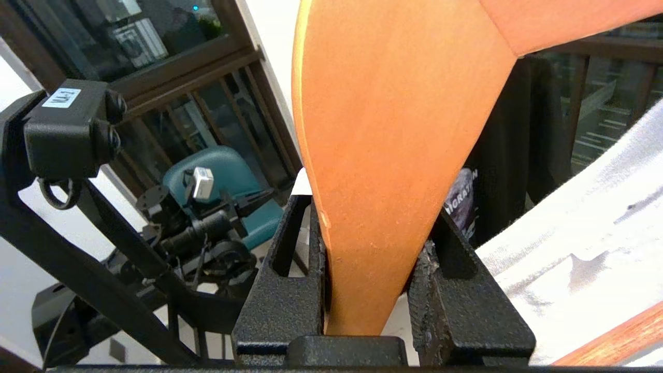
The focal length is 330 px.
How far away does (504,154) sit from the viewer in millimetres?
642

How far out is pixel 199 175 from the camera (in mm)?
538

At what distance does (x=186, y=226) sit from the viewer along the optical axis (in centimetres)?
56.1

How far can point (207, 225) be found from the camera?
1.840ft

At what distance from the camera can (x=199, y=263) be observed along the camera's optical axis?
1.879 feet

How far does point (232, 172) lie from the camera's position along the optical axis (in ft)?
4.626

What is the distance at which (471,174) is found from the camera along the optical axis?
67.2 centimetres

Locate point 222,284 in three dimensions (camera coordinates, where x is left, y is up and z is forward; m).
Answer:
(0.212, -0.189, 0.639)

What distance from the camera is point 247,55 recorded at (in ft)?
5.143

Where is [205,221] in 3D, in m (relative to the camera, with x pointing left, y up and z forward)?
(0.214, -0.060, 0.561)

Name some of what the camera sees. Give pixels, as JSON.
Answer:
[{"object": "broad orange-brown wooden hanger", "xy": [393, 129]}]
